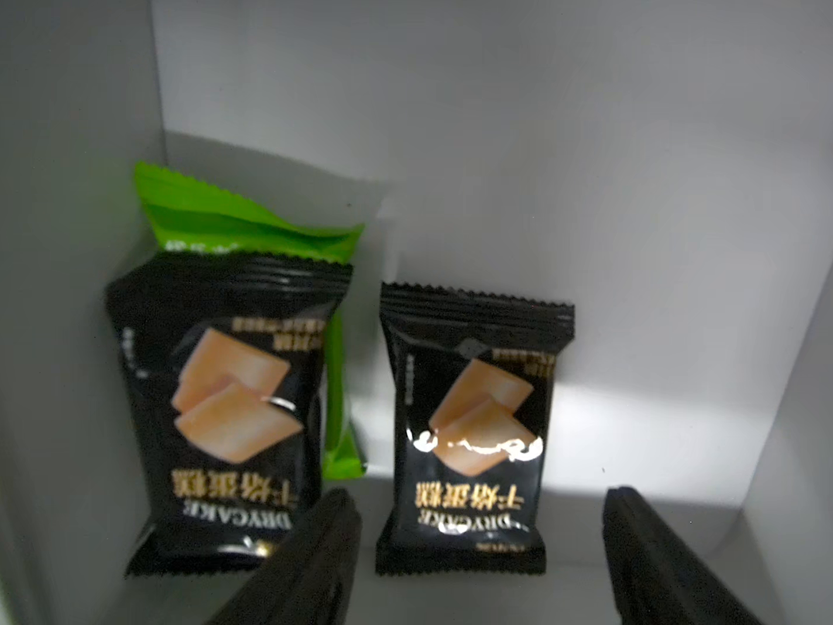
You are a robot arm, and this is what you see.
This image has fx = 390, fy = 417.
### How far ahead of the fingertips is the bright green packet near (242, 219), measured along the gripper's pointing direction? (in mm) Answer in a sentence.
Along where the gripper points, the separation between its tips and the bright green packet near (242, 219) is 30 mm.

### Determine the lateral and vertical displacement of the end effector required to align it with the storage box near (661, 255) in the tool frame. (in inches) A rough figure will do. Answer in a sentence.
In the tool frame, pointing the fingers straight at the storage box near (661, 255) calls for a shift of 2 in to the right and 2 in up.

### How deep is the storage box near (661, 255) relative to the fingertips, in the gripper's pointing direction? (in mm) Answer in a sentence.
Along the tool axis, the storage box near (661, 255) sits beyond the tool tip by 40 mm.

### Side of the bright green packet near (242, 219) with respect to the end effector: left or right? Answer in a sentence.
In the photo, the bright green packet near (242, 219) is found to the left of the gripper.

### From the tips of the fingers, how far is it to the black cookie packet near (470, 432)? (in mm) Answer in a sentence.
The Euclidean distance from the gripper fingertips to the black cookie packet near (470, 432) is 20 mm.

